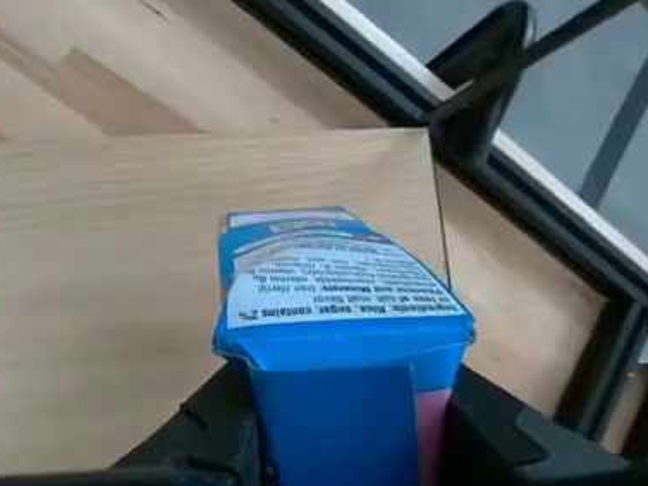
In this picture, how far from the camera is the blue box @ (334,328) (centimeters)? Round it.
8 cm
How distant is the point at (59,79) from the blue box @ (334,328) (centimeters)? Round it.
23 cm
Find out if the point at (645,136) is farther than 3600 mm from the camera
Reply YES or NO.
NO
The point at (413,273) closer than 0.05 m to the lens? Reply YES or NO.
NO
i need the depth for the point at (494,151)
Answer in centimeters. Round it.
31 cm
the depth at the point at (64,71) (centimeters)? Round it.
26 cm
